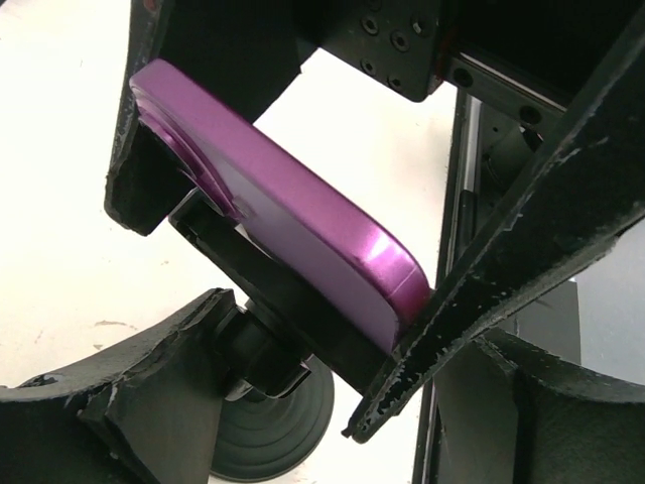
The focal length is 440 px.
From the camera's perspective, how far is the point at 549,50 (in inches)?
4.03

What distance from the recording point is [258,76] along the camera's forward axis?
123 millimetres

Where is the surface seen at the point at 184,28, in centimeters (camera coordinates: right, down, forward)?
(-3.0, -4.6, 9.5)

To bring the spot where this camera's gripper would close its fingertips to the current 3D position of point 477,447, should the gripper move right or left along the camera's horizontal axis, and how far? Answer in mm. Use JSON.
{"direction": "right", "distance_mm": 30}

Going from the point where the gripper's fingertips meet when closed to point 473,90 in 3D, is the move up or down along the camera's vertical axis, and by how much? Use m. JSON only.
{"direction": "up", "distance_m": 0.062}

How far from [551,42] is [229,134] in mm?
79

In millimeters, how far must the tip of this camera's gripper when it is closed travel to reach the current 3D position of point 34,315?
242

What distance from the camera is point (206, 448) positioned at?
11.4 cm

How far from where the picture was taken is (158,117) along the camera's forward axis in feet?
0.277

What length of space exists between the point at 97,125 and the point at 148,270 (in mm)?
134

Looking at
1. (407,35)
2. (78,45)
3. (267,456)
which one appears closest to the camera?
(407,35)

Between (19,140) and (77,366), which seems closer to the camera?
(77,366)

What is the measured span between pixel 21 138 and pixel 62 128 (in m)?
0.029

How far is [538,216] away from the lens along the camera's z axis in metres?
0.062

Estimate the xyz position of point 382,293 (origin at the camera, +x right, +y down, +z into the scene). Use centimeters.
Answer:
(1.0, 0.8, 7.0)

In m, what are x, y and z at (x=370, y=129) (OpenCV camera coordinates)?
(0.048, -0.111, 0.433)

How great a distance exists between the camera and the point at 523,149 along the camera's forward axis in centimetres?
41.4

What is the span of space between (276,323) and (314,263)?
0.041m

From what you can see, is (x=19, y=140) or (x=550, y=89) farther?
(x=19, y=140)

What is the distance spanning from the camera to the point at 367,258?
6.8cm

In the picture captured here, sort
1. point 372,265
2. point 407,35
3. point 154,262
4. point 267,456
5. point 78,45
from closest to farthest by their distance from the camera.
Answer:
point 372,265, point 407,35, point 267,456, point 154,262, point 78,45

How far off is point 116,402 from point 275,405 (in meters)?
0.245

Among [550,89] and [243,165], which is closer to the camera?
[243,165]

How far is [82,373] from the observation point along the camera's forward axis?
0.256 ft

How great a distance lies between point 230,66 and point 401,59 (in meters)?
0.045

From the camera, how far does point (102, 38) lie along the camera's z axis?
15.52 inches

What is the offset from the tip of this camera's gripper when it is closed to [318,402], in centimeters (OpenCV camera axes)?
(-0.5, 9.3, 15.9)
